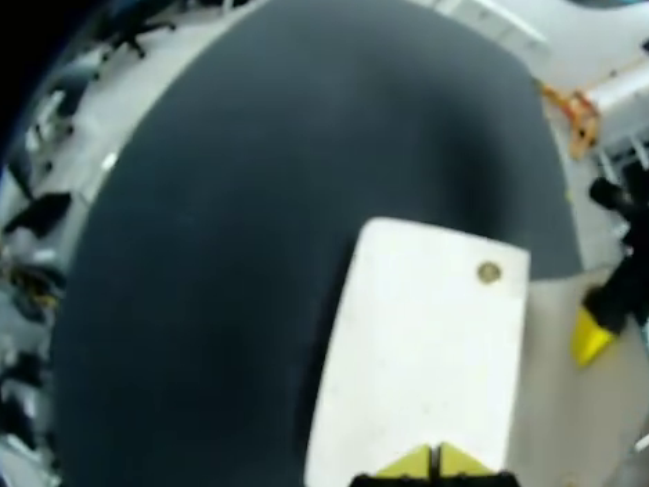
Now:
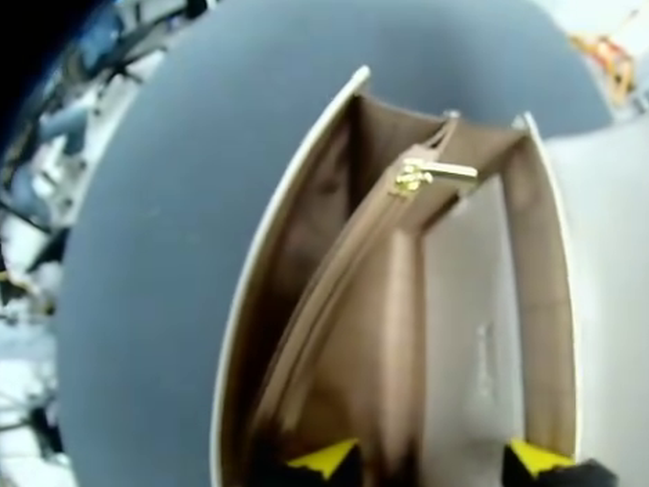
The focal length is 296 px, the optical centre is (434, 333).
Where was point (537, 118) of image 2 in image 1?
hidden
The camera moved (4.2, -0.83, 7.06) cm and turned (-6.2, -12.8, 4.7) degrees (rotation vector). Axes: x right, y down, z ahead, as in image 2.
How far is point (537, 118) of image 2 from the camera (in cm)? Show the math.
Same point in image 1: hidden, so can't triangulate
Depth ≈ 25.2 cm
